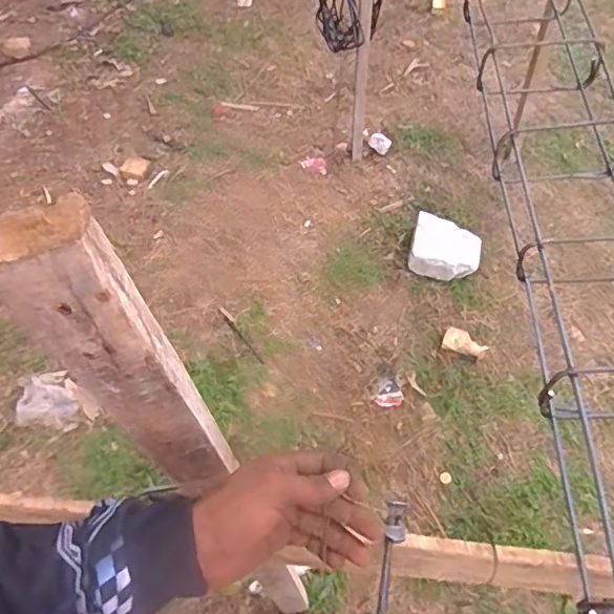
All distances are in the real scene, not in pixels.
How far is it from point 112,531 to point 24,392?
1.331 m

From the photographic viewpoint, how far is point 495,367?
5.293 feet

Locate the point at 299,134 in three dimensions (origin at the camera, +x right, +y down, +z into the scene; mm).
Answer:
(-26, -632, 2146)

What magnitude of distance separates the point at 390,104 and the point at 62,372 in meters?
1.489

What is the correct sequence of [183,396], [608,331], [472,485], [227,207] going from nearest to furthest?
1. [183,396]
2. [472,485]
3. [608,331]
4. [227,207]

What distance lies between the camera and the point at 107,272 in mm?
313

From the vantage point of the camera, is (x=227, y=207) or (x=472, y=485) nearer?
(x=472, y=485)

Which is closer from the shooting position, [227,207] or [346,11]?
[346,11]

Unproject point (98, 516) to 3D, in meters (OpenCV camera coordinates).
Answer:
(-0.136, 0.137, 0.388)

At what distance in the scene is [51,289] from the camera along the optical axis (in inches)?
11.99

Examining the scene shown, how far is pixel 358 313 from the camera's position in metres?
1.740

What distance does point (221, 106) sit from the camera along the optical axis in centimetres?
219.9

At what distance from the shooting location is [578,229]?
189.0 centimetres

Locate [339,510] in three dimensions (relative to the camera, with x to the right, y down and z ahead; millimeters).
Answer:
(24, 147, 426)

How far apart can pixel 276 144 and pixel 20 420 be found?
121.5cm

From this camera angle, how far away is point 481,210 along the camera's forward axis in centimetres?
191.2

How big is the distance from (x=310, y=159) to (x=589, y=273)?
0.995 m

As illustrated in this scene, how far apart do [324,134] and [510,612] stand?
160.9 centimetres

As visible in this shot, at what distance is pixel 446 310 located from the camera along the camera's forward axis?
1.723 m

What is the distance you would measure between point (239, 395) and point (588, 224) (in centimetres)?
124.7

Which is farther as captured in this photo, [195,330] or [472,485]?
[195,330]

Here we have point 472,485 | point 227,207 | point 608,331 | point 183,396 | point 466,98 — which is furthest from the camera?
point 466,98

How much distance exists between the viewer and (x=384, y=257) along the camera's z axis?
1.828 m
